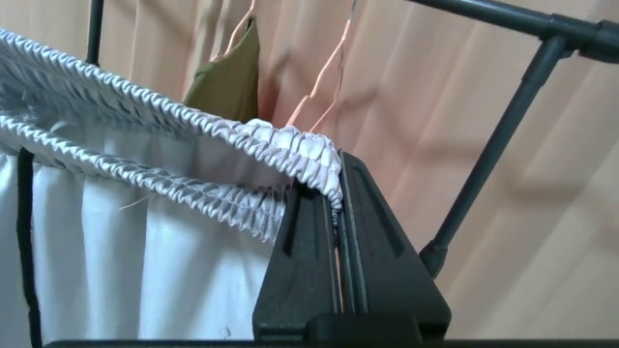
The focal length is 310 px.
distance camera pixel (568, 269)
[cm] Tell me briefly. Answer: The z-distance from the camera to pixel (568, 269) is 59.7 centimeters.
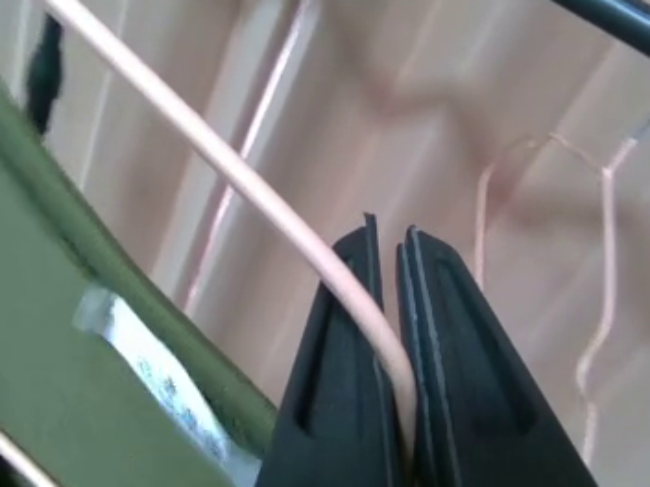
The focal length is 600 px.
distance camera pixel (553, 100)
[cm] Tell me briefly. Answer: The z-distance from the camera to pixel (553, 100) is 51.2 centimeters.
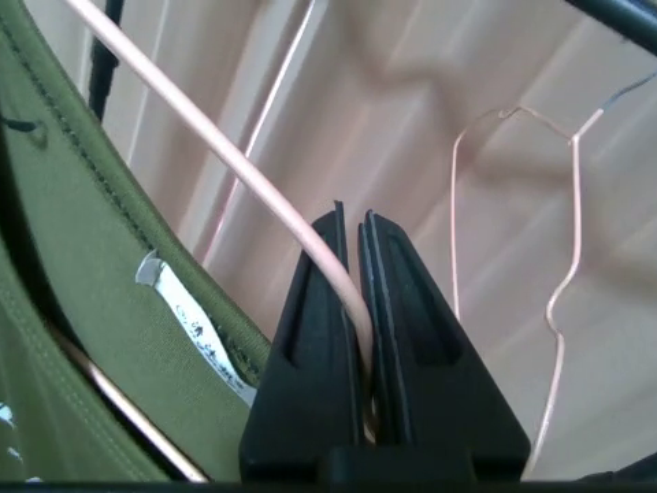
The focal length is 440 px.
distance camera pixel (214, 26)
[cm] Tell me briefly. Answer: The z-distance from the camera to pixel (214, 26) is 58.5 centimeters.
